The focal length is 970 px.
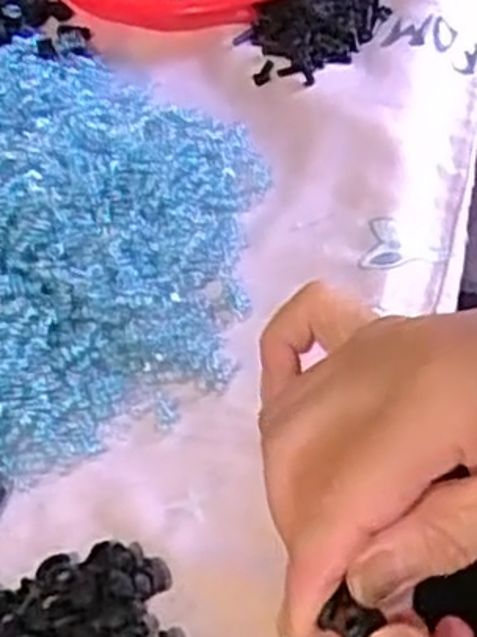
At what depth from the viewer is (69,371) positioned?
16.97 inches

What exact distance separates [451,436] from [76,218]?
261 mm

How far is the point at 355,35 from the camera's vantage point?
56.5cm

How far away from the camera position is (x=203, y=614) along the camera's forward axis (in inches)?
14.31

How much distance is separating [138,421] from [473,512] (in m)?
0.179

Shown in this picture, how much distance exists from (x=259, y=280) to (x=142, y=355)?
6.6 cm

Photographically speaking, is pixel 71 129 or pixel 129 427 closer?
pixel 129 427

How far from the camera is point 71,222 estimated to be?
472 millimetres

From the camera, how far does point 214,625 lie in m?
0.361

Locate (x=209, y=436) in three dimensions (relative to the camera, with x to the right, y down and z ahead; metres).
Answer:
(-0.012, 0.048, 0.410)

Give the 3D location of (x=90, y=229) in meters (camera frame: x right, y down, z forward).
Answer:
(-0.071, -0.043, 0.468)

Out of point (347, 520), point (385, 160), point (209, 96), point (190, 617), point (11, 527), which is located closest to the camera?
point (347, 520)

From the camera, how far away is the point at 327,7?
0.573 meters

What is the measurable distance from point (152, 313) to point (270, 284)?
5.6 centimetres

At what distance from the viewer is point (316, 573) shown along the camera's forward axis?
0.277m

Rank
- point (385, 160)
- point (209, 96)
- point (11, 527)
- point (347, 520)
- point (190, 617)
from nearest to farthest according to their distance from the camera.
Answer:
point (347, 520) < point (190, 617) < point (11, 527) < point (385, 160) < point (209, 96)

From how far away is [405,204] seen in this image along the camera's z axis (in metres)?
0.477

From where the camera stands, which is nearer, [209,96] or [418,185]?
[418,185]

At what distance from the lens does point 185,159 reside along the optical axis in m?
0.504

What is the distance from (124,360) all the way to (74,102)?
183 millimetres

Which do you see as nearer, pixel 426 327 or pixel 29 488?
pixel 426 327

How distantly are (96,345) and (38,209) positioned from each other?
0.085 m

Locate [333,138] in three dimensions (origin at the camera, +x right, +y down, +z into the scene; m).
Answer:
(0.049, -0.094, 0.500)
